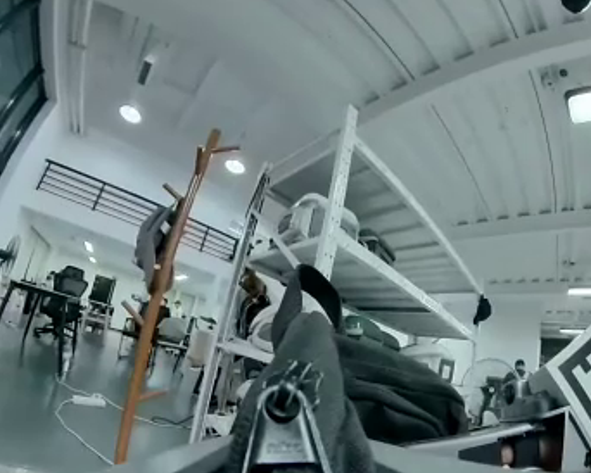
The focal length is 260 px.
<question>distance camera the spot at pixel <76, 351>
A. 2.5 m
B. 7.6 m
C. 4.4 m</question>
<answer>A. 2.5 m</answer>
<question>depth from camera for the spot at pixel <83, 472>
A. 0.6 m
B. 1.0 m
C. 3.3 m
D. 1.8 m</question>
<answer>A. 0.6 m</answer>
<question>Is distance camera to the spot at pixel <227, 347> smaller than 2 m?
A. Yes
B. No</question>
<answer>A. Yes</answer>
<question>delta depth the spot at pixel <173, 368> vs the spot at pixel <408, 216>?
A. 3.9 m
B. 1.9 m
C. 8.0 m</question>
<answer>B. 1.9 m</answer>
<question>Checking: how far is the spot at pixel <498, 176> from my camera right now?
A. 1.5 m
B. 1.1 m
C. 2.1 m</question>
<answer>C. 2.1 m</answer>
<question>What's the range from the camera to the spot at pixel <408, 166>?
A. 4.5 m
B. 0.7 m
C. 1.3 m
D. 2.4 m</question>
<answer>D. 2.4 m</answer>
